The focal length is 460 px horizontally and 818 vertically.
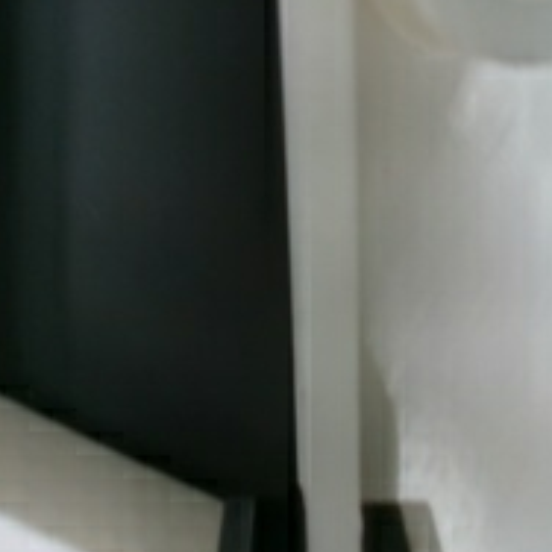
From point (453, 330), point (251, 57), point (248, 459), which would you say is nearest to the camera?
point (453, 330)

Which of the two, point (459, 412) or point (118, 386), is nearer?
point (459, 412)

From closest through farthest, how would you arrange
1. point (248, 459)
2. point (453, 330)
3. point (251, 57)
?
point (453, 330) → point (251, 57) → point (248, 459)

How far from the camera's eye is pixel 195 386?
0.152 meters

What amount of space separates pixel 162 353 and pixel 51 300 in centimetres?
3.7

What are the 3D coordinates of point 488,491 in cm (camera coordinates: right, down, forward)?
(4.8, 2.7, 10.3)

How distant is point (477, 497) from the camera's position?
0.339 ft

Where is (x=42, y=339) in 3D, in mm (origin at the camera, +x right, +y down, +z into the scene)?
(-77, 12, 156)

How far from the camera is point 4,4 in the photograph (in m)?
0.137

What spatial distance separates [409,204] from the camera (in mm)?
97

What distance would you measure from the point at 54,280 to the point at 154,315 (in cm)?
3.3

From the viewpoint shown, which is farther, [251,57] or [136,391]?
[136,391]

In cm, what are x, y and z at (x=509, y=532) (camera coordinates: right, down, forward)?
(5.3, 3.3, 10.4)

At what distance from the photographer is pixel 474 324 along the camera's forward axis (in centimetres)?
9.9

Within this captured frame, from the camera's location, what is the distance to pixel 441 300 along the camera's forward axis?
0.099 meters

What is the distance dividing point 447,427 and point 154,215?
0.092 meters

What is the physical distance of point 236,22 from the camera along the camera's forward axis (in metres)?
0.130

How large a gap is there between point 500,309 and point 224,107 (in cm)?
8.0

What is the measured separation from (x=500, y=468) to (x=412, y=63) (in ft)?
0.178

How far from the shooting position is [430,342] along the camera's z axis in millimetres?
100

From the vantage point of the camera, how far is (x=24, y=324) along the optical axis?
156 millimetres

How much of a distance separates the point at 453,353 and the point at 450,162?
0.023 metres

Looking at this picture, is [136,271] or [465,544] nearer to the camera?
[465,544]
